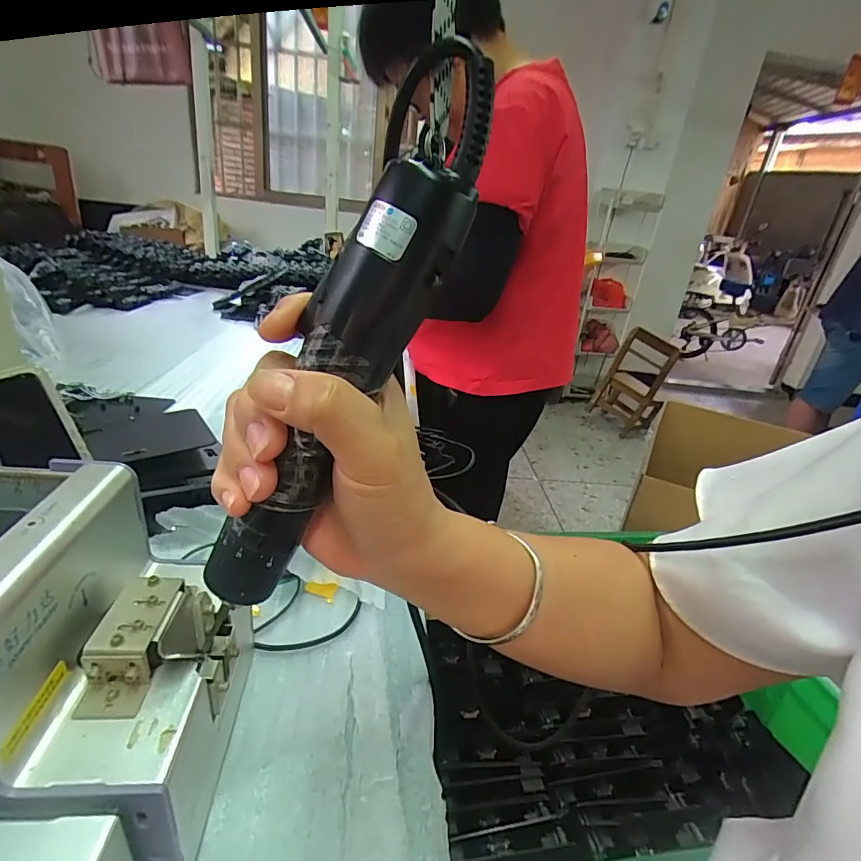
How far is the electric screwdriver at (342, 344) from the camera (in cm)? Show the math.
Edge pixels: (482, 53), (238, 606)
Real size parallel to the image plane ≈ 24.8 cm
Size in the image = √((482 − 238)² + (606 − 53)²) = 604 px
Focal length ≈ 480 px
Depth = focal length × real size ÷ size in the image = 480 × 24.8 ÷ 604 = 19.7 cm
